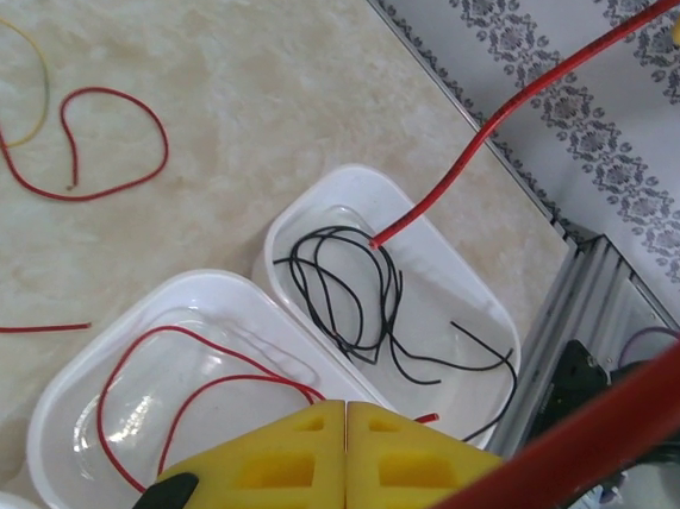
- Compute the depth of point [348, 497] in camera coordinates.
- Approx. 2.4 inches.
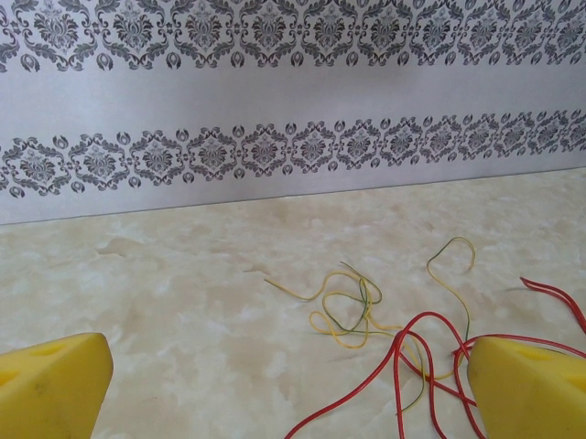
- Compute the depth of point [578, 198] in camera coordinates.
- Approx. 20.7 inches.
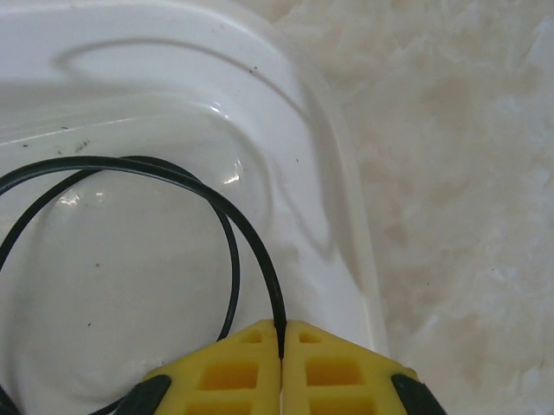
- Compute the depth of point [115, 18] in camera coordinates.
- Approx. 3.0 inches.
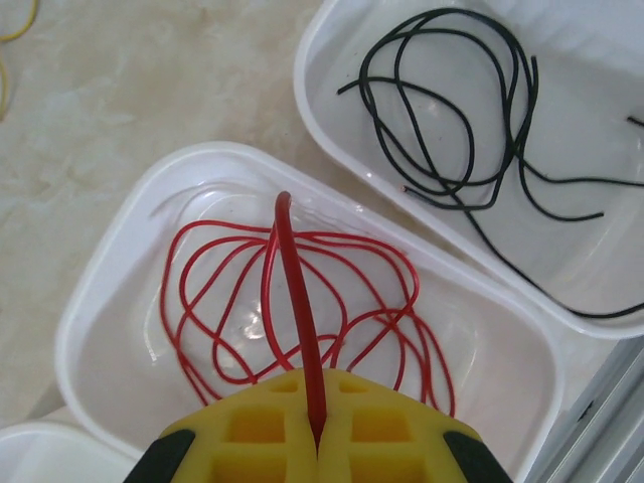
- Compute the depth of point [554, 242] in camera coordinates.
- Approx. 10.3 inches.
